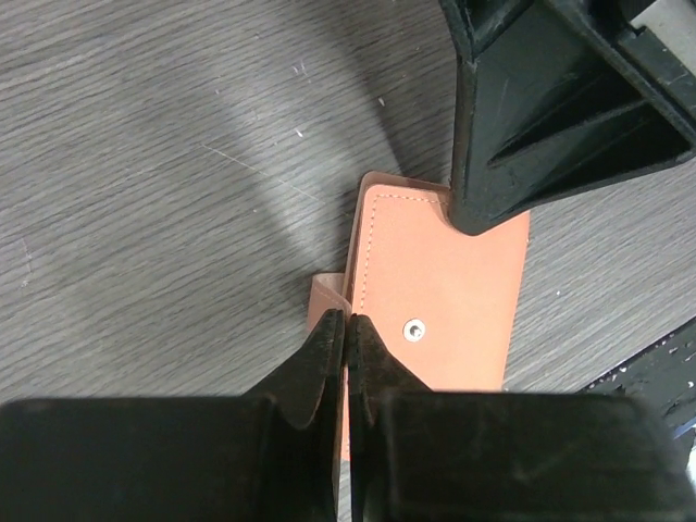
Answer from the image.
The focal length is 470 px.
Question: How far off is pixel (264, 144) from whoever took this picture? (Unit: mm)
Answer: 172 mm

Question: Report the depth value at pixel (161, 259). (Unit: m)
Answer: 0.170 m

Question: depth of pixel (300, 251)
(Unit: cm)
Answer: 18.4 cm

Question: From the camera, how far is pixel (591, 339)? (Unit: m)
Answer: 0.236 m

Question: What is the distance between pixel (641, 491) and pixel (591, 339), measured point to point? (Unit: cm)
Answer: 23.3 cm

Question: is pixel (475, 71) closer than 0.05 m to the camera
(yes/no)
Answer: No

